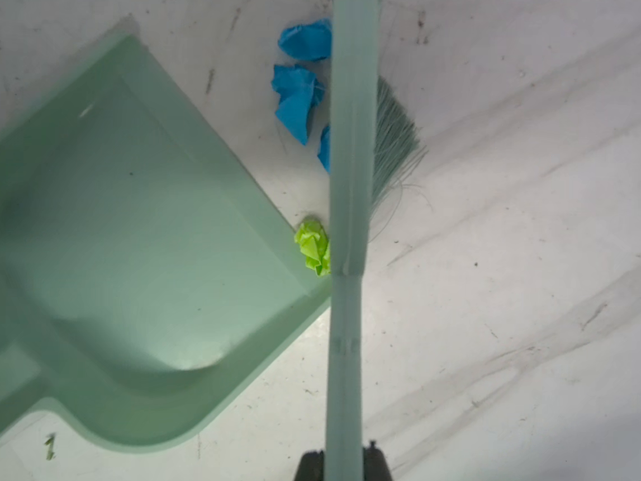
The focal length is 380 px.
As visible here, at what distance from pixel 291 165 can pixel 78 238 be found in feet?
0.349

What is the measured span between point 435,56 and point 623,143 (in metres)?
0.115

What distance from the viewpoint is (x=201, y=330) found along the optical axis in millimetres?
203

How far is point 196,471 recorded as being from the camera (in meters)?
0.225

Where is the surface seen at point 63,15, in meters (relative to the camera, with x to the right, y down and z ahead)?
(-0.106, -0.087, 0.165)

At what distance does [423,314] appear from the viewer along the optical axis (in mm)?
212

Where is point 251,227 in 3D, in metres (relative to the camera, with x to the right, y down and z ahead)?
(-0.034, -0.006, 0.192)

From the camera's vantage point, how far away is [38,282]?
18.8cm

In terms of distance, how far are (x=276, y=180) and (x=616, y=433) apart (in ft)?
0.912

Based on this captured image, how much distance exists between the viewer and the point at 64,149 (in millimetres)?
177

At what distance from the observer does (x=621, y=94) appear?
19.0 centimetres

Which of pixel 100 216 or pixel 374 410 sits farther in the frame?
pixel 374 410

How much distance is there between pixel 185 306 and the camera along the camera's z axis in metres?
0.199

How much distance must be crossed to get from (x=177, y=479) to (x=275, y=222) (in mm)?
159

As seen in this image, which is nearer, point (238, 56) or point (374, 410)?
point (238, 56)

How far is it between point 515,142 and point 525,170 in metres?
0.015

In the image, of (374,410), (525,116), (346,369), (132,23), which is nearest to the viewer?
(346,369)

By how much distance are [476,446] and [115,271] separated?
23.7cm

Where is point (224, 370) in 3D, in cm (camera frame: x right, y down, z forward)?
(-5.2, 6.7, 20.7)

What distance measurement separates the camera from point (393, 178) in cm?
19.2

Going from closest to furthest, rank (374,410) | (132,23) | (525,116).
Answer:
(132,23) → (525,116) → (374,410)

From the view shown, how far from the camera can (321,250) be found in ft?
0.636

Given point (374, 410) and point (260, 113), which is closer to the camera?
point (260, 113)
